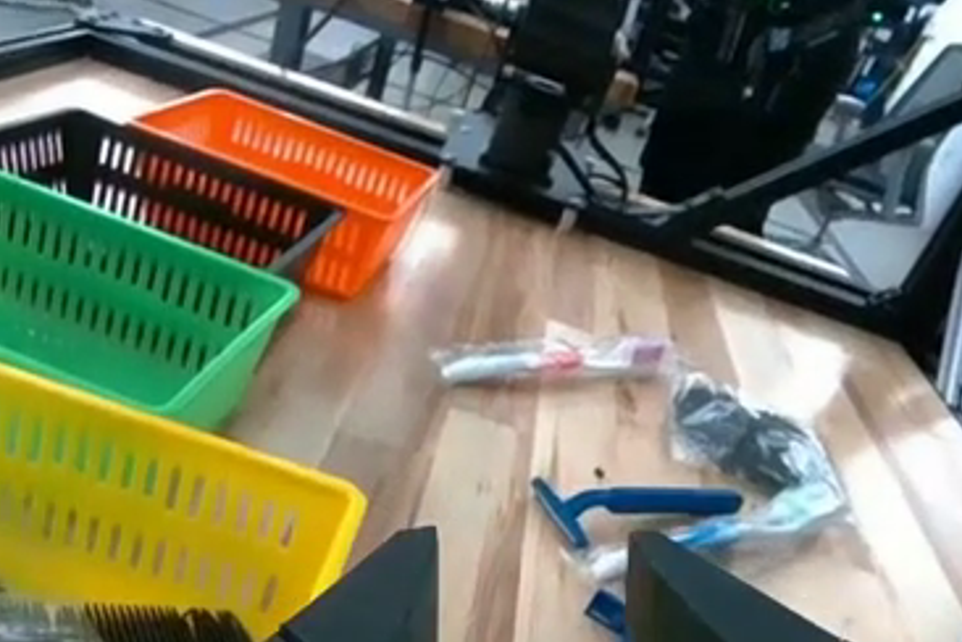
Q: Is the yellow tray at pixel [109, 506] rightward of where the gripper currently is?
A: No
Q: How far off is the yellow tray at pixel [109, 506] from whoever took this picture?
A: The distance between the lens and the yellow tray at pixel [109, 506] is 259 mm.
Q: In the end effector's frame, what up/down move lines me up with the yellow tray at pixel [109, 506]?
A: The gripper's vertical error to the yellow tray at pixel [109, 506], expressed in its own frame, is 54 mm down.
